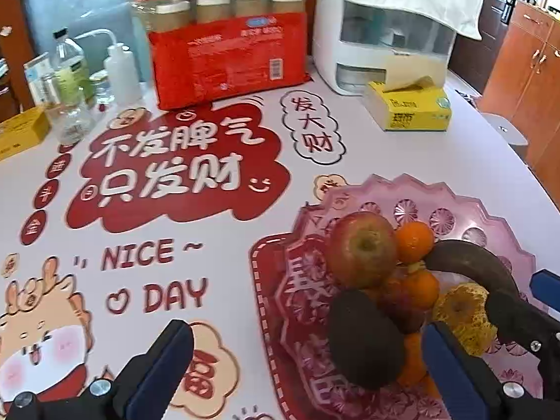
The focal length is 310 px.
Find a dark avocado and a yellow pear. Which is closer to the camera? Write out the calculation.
Dark avocado: at (366, 340), depth ≈ 21.0 cm
Yellow pear: at (466, 312), depth ≈ 23.2 cm
Compare the depths: 21.0 < 23.2
Closer: dark avocado
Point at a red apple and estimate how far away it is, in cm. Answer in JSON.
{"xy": [363, 249], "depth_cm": 24.3}
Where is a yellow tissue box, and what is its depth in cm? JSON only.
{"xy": [408, 111], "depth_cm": 44.3}
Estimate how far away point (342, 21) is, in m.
0.406
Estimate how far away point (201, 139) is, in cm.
43.3
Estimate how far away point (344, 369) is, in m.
0.210
